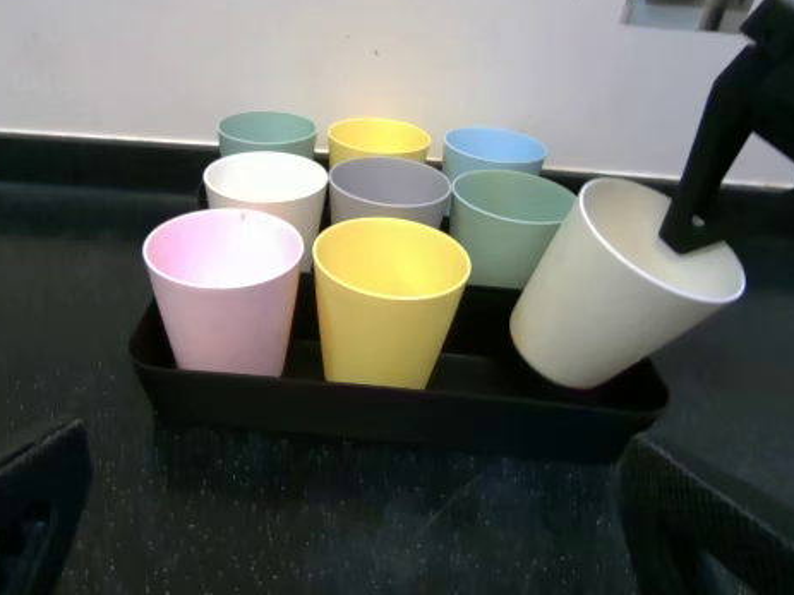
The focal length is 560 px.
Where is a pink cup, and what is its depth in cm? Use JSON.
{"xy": [225, 290], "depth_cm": 23.9}
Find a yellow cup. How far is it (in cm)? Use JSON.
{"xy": [390, 299], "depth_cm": 23.9}
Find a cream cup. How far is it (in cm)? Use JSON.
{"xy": [607, 300], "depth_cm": 23.5}
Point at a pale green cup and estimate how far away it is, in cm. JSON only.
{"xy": [513, 222], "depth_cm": 30.9}
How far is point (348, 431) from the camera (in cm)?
28.0
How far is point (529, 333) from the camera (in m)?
0.280
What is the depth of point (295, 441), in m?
0.286
